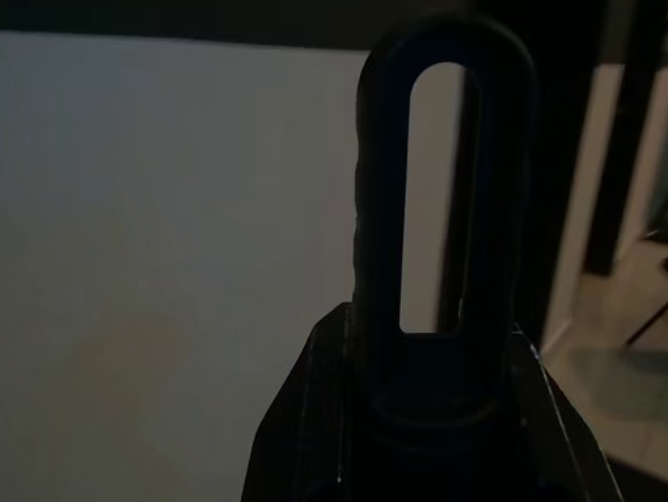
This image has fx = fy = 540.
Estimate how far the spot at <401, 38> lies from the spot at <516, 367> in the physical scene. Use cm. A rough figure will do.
5 cm
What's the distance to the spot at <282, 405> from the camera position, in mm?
73 mm
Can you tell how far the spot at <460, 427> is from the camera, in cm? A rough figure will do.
7 cm
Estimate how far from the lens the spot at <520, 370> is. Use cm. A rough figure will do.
8 cm
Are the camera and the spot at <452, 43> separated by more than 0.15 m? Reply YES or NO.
NO
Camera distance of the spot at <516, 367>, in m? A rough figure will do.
0.08 m
